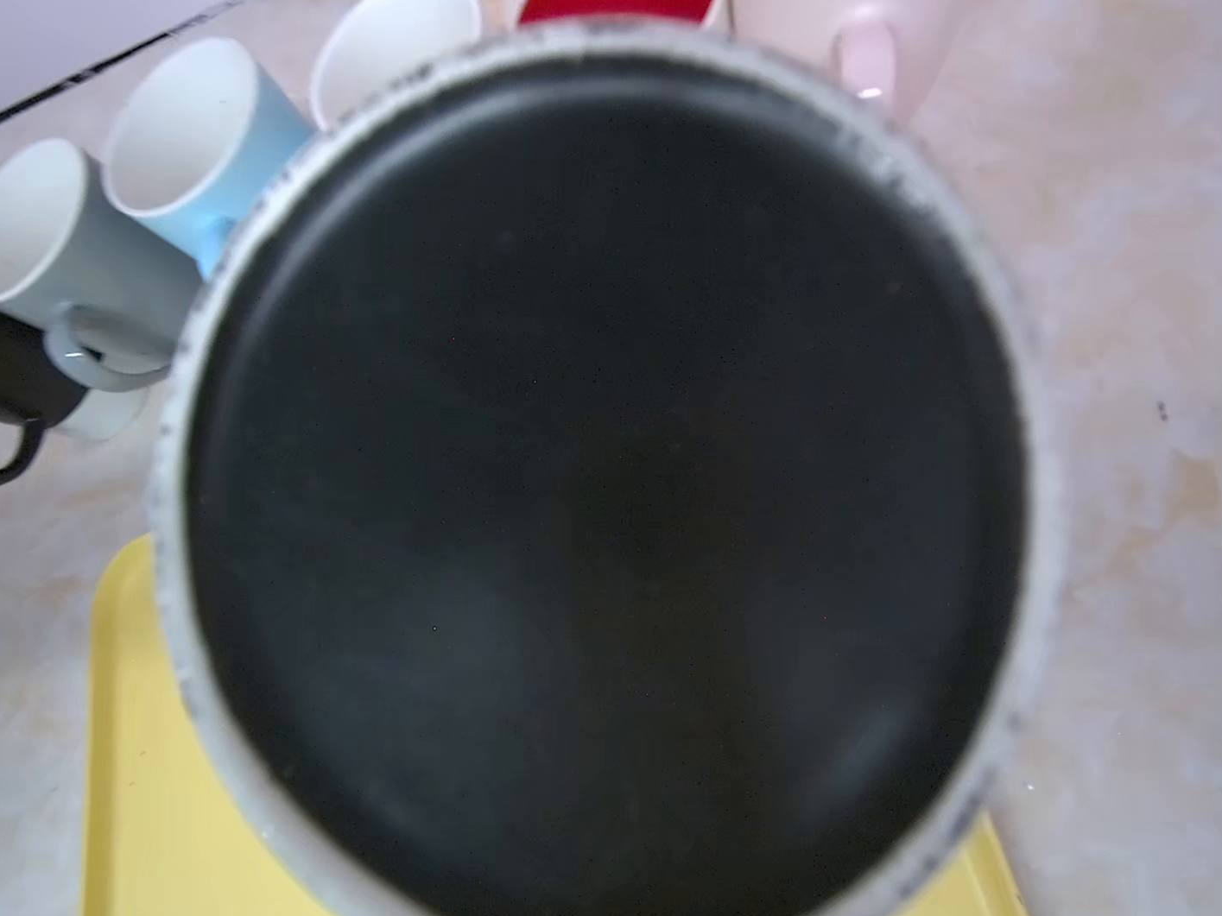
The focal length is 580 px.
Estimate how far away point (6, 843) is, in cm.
31.4
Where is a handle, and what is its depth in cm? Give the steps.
Pixel: (108, 329)
Endpoints: (88, 387), (125, 318)
Size in the image = √((125 − 88)² + (387 − 318)²) = 78 px
Actual size ≈ 3.6 cm
Depth = focal length × actual size ÷ size in the image = 580 × 3.6 ÷ 78 = 26.8 cm
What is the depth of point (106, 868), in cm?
28.6
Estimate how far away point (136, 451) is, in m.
0.359
